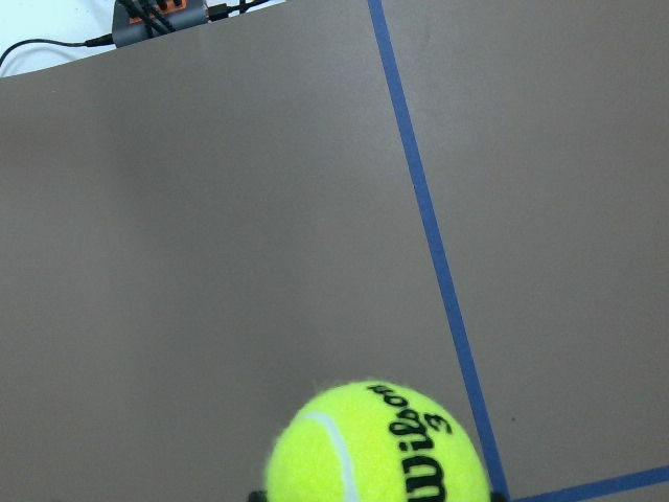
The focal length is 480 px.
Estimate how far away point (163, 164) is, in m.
0.38
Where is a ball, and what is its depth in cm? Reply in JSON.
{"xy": [368, 441], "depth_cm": 12.8}
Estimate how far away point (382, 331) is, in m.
0.35
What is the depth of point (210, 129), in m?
0.38
